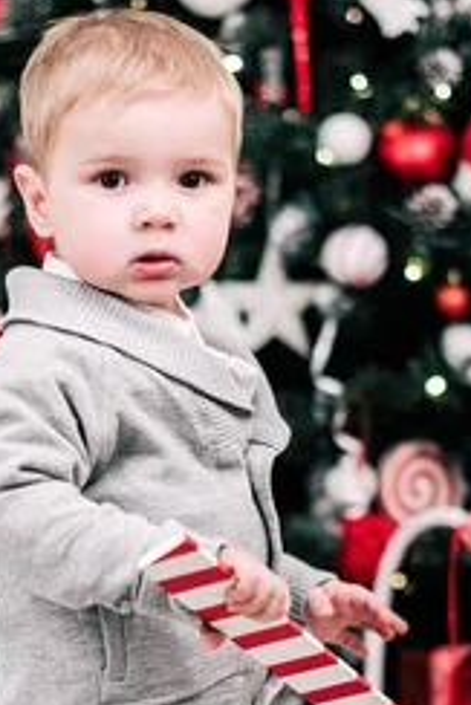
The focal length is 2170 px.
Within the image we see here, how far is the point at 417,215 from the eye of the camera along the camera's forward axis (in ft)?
9.90

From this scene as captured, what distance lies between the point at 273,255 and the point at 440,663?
62 cm

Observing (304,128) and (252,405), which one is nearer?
(252,405)

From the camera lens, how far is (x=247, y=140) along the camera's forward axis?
9.87 feet

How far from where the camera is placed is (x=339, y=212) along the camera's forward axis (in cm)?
299

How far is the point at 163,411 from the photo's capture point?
1.88 metres

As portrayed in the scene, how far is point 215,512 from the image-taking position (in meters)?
1.88

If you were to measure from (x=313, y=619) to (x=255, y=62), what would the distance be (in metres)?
1.29

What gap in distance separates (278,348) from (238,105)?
1.23 m

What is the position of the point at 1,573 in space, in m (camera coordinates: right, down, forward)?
(-0.20, 0.19, 1.82)

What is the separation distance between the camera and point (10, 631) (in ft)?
6.09

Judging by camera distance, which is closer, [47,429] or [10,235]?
[47,429]

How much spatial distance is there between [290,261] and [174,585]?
1.46 m

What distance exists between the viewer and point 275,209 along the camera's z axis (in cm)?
306

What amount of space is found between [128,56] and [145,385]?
0.91 feet

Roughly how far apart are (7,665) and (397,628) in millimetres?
348

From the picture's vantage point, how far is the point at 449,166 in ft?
9.89

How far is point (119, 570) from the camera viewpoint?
1.68 meters

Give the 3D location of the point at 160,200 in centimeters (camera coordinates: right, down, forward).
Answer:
(-6, -13, 185)

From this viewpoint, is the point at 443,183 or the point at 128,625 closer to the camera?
the point at 128,625

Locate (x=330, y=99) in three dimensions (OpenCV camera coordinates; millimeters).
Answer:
(133, -350, 3055)
